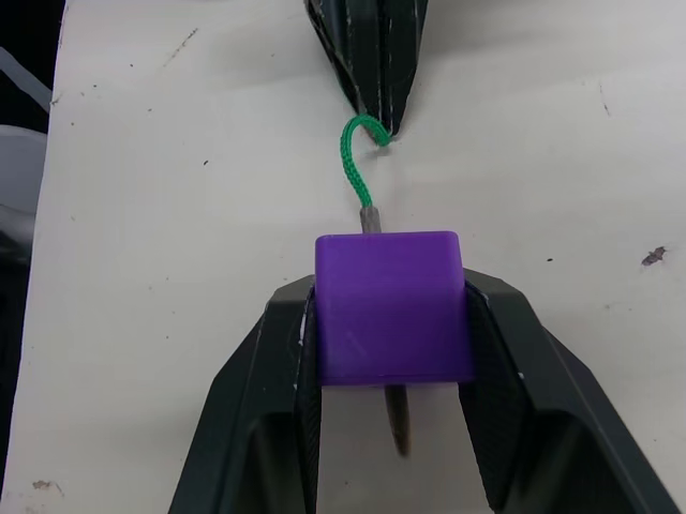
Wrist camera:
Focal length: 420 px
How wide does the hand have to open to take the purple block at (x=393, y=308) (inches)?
Around 1.1 inches.

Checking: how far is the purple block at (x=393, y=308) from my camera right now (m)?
Around 0.079 metres.

